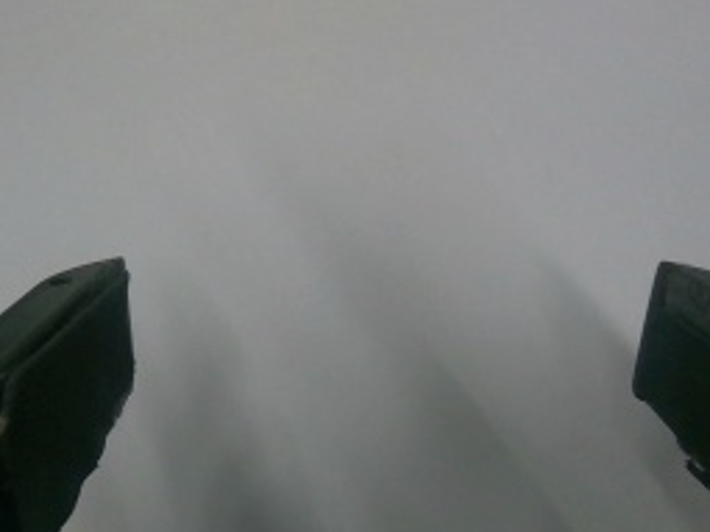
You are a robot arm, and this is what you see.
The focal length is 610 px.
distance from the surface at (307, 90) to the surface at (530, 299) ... 8.5 centimeters
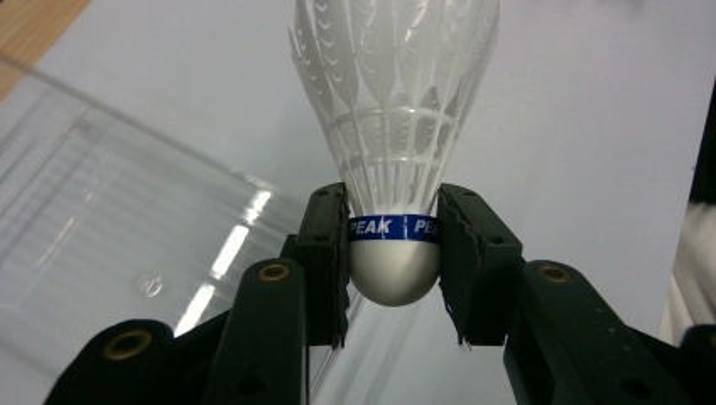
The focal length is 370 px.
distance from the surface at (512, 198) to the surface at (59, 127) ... 33.5 centimeters
